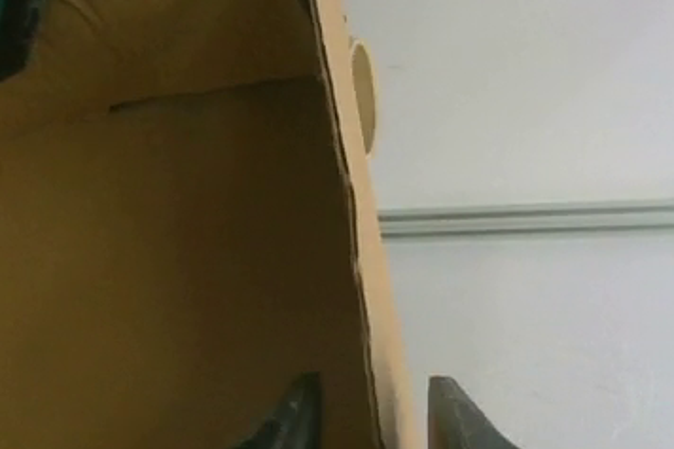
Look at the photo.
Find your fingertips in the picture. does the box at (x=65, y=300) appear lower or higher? higher
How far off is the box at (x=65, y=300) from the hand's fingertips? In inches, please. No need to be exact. 4
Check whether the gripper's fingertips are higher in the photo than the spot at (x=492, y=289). no
